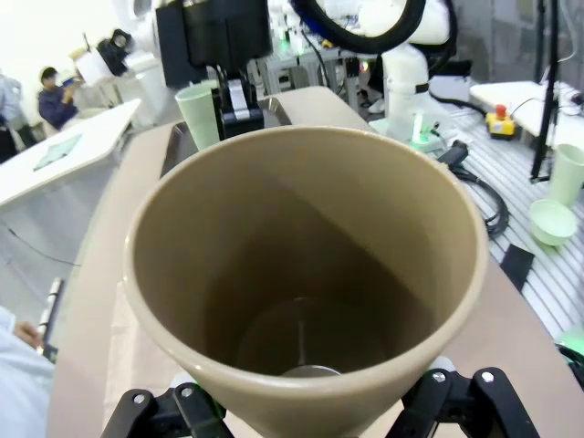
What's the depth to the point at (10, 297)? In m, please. 1.730 metres
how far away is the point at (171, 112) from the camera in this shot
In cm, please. 394.2 centimetres
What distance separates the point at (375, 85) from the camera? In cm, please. 282.9 centimetres
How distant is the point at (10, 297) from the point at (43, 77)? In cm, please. 248.7 centimetres
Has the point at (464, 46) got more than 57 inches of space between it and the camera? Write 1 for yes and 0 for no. 1
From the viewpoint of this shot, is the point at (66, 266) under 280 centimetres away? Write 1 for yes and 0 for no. 1
